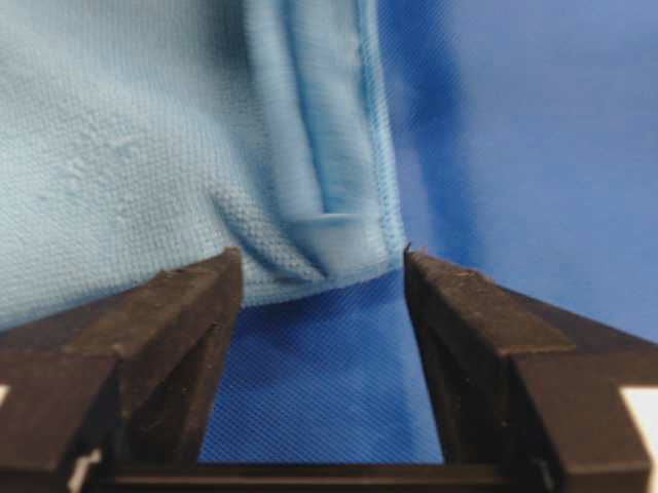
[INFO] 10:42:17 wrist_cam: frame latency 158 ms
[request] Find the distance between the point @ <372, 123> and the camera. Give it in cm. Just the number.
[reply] 19.6
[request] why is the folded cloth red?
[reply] It isn't red, the cloth is light blue.
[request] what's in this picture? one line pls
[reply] A light blue cloth with a folded edge lies on a darker blue fabric surface, with the gripper's two dark fingers on either side of its corner.
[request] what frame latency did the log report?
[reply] 158 ms
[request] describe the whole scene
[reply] A wrist or gripper camera looks down at a light blue textured cloth lying on a deeper blue fabric surface. The cloth has a raised fold running down to its bottom corner. Two dark brown or black gripper fingers come in from the lower left and lower right, open around that corner.
